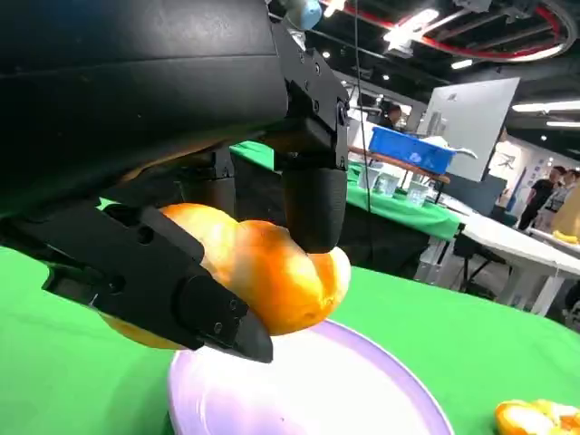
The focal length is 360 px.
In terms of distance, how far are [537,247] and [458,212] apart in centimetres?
28.9

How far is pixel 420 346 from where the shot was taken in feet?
1.314

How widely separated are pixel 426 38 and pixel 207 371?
590.5cm

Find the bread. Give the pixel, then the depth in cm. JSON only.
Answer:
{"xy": [264, 273], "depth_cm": 12.5}

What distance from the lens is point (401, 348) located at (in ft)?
1.263

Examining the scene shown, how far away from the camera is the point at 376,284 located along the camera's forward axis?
557 millimetres

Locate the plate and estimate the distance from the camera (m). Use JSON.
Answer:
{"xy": [362, 399], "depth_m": 0.278}

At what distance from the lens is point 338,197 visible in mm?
138

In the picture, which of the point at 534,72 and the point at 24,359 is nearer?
the point at 24,359

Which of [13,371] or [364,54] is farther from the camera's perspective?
[364,54]

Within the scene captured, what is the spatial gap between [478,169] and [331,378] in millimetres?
1184

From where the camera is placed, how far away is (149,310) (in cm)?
8.8

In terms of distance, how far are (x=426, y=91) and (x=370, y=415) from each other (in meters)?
6.174

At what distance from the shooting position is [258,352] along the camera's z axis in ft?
0.395

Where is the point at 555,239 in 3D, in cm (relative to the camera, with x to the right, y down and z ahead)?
(167.9, 13.4, 227.2)

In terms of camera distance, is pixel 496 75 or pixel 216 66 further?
pixel 496 75

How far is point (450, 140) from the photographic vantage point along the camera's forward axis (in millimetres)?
1412

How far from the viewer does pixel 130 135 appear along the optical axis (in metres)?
0.061

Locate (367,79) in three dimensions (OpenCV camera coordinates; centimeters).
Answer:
(114.2, -221.3, 561.6)
